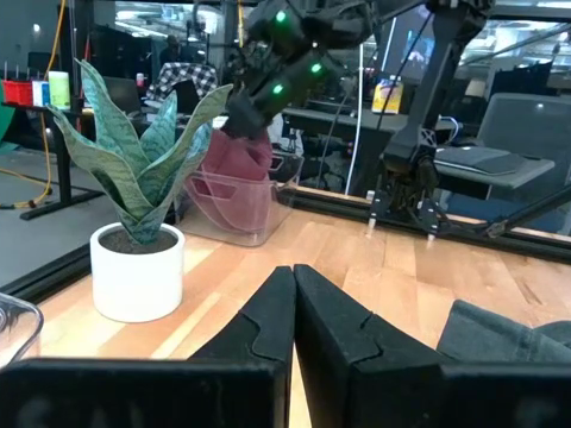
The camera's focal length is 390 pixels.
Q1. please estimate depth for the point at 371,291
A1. 508 millimeters

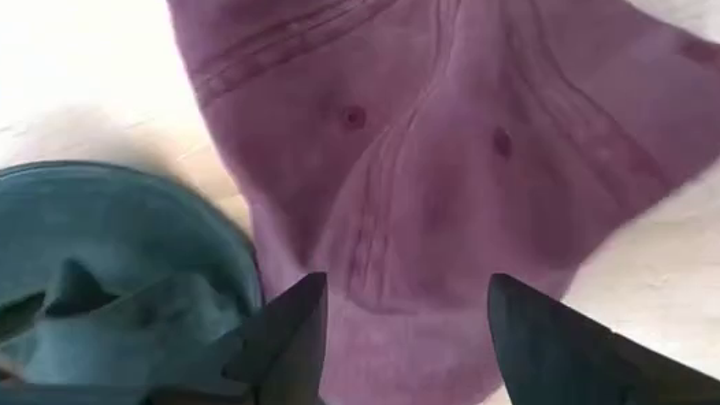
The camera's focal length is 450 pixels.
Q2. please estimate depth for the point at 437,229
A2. 183 millimeters

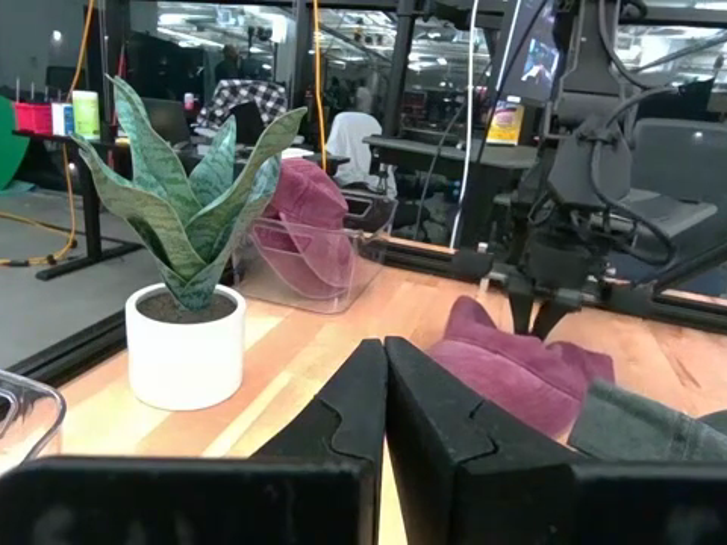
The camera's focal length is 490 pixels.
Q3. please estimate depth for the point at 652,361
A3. 575 millimeters

